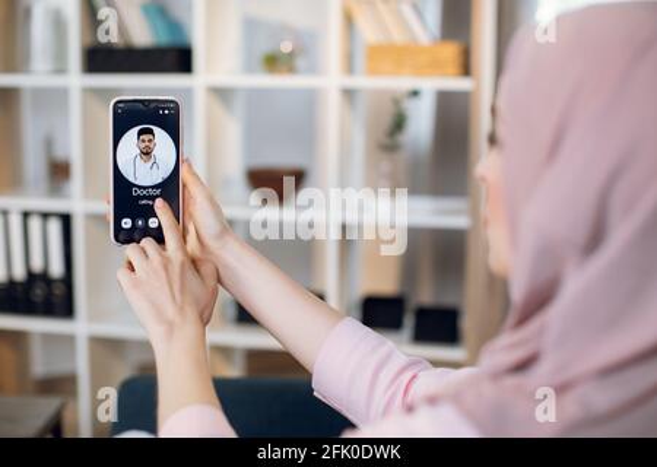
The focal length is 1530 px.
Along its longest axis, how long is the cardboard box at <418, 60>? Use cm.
Around 25.9 cm long.
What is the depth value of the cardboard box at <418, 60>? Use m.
Roughly 4.008 m from the viewpoint.
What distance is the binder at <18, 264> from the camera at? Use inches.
Looks like 169.9 in.
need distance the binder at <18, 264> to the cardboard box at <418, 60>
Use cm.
Estimated: 127.0 cm.
